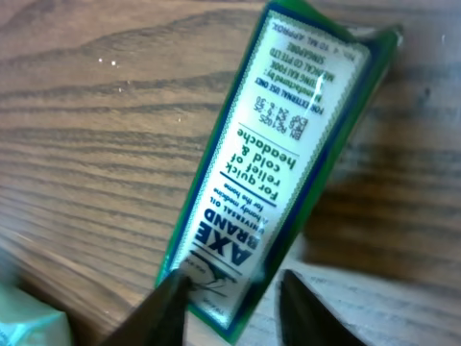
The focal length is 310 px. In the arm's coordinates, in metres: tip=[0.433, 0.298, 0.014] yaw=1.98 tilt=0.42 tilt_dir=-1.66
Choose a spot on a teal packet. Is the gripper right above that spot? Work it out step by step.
Teal packet: pixel (314, 67)
Where the gripper would land: (231, 286)
Error right in the image ≈ 0.021 m
Error up in the image ≈ 0.062 m
Image right, in the arm's axes = (cos(yaw), sin(yaw)) = (cos(1.98), sin(1.98)) = (-0.398, 0.917)
Image up, in the arm's axes = (-sin(yaw), cos(yaw)) = (-0.917, -0.398)
Move = error right · image right + error up · image up = 0.021 · (-0.398, 0.917) + 0.062 · (-0.917, -0.398) = (-0.065, -0.005) m
New position = tip + move = (0.433, 0.298) + (-0.065, -0.005) = (0.368, 0.293) m
Length of the move = √((-0.065)² + (-0.005)²) = 0.065 m
Lined up (within 0.02 m)? 0.065 ≥ 0.02, so no
